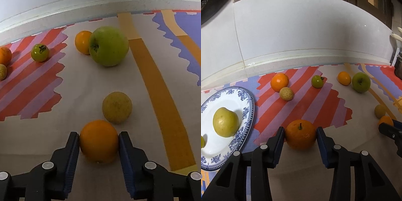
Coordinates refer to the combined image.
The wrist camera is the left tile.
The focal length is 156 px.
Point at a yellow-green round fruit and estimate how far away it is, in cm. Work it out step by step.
Position in the image: (116, 107)
Endpoints: (117, 91), (117, 124)
Size in the image = 124 − 91 = 33 px
Actual size ≈ 2.9 cm
Distance from the camera = focal length × actual size / size in the image = 156 × 2.9 / 33 = 13.7 cm
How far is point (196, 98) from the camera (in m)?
0.14
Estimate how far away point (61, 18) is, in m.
0.26
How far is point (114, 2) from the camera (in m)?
0.24
